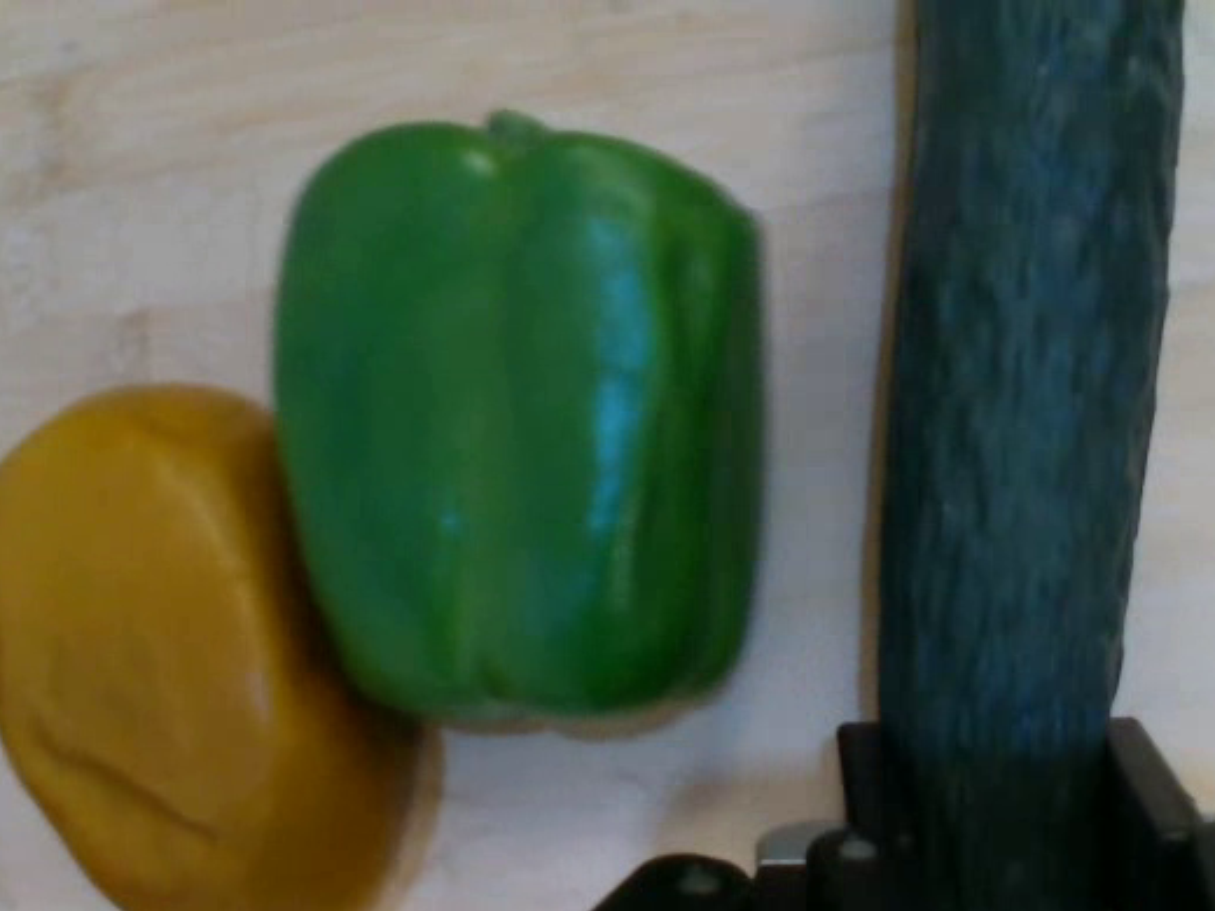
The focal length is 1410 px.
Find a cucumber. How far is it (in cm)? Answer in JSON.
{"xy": [1024, 515], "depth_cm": 16.9}
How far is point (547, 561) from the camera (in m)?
0.168
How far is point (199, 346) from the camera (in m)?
0.249
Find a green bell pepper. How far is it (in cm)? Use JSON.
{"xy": [529, 421], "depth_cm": 16.7}
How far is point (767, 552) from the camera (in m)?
0.234
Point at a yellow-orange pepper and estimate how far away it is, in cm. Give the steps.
Position in the image: (169, 680)
Endpoints: (14, 772), (318, 617)
Size in pixels = √((318 − 14)² + (772 − 617)²) = 341 px
Physical size ≈ 4.5 cm
Distance from the camera = focal length × physical size ÷ size in pixels = 1410 × 4.5 ÷ 341 = 18.6 cm
